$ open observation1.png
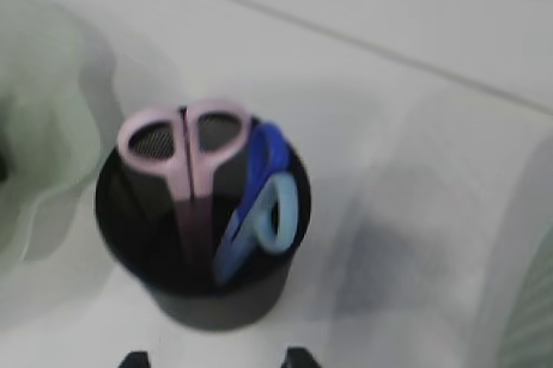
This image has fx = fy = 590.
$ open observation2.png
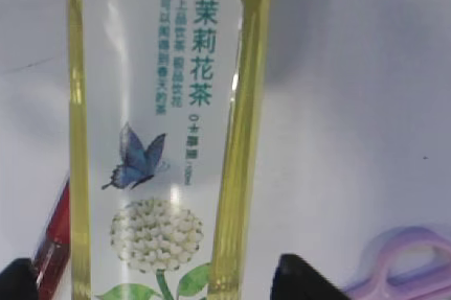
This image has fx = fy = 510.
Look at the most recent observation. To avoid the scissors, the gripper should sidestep left.
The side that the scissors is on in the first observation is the left.
